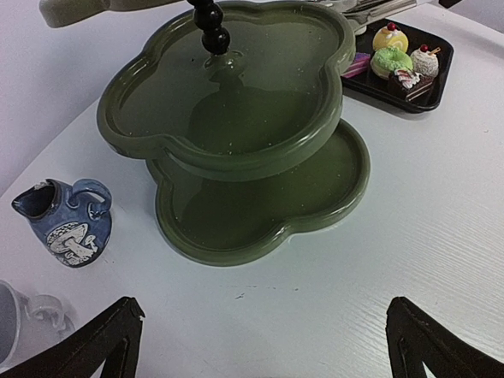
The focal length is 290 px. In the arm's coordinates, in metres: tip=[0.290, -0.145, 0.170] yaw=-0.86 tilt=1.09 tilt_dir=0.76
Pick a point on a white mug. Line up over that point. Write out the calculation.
White mug: pixel (35, 324)
Going straight down, the gripper lands at: (286, 340)
Gap right in the picture ≈ -0.216 m
Gap up in the picture ≈ -0.018 m, after correcting for the viewing angle (in raw pixels, the point is above the landing spot)
Picture right, in the arm's axes = (cos(yaw), sin(yaw)) = (cos(-0.86), sin(-0.86)) = (0.652, -0.758)
Picture up, in the arm's axes = (-sin(yaw), cos(yaw)) = (0.758, 0.652)
Move = gap right × picture right + gap up × picture up = -0.216 × (0.652, -0.758) + (-0.018) × (0.758, 0.652) = (-0.154, 0.152) m
Goal = tip + move = (0.290, -0.145) + (-0.154, 0.152) = (0.136, 0.007) m
Length of the move = √((-0.154)² + 0.152²) = 0.216 m
Lined up already (within 0.02 m)? 0.216 ≥ 0.02, so no
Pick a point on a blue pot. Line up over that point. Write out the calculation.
Blue pot: pixel (69, 220)
Going straight down, the gripper lands at: (286, 340)
Gap right in the picture ≈ -0.218 m
Gap up in the picture ≈ 0.096 m
Picture right, in the arm's axes = (cos(yaw), sin(yaw)) = (cos(-0.86), sin(-0.86)) = (0.652, -0.758)
Picture up, in the arm's axes = (-sin(yaw), cos(yaw)) = (0.758, 0.652)
Move = gap right × picture right + gap up × picture up = -0.218 × (0.652, -0.758) + 0.096 × (0.758, 0.652) = (-0.069, 0.228) m
Goal = tip + move = (0.290, -0.145) + (-0.069, 0.228) = (0.221, 0.083) m
Length of the move = √((-0.069)² + 0.228²) = 0.238 m
Lined up already (within 0.02 m)? 0.238 ≥ 0.02, so no
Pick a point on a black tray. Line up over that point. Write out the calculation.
Black tray: pixel (368, 83)
Going straight down, the gripper lands at: (286, 340)
Gap right in the picture ≈ 0.139 m
Gap up in the picture ≈ 0.334 m
Picture right, in the arm's axes = (cos(yaw), sin(yaw)) = (cos(-0.86), sin(-0.86)) = (0.652, -0.758)
Picture up, in the arm's axes = (-sin(yaw), cos(yaw)) = (0.758, 0.652)
Move = gap right × picture right + gap up × picture up = 0.139 × (0.652, -0.758) + 0.334 × (0.758, 0.652) = (0.344, 0.112) m
Goal = tip + move = (0.290, -0.145) + (0.344, 0.112) = (0.634, -0.033) m
Length of the move = √(0.344² + 0.112²) = 0.362 m
Lined up already (within 0.02 m)? 0.362 ≥ 0.02, so no
